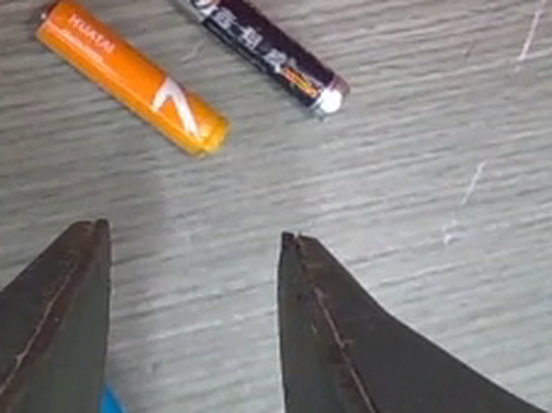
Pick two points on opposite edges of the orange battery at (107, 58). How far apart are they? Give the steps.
True size ≈ 4.3 cm
Endpoints: (45, 12), (220, 144)
Size in pixels = √((220 - 45)² + (144 - 12)²) = 219 px
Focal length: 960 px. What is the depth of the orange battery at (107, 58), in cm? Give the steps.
Depth = focal length · true size / size in pixels = 960 · 4.3 / 219 = 18.8 cm
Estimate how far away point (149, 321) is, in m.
0.199
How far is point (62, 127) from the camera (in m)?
0.196
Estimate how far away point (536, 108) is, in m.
0.217
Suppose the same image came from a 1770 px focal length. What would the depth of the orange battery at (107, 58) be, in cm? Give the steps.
Depth = focal length · true size / size in pixels = 1770 · 4.3 / 219 = 34.8 cm
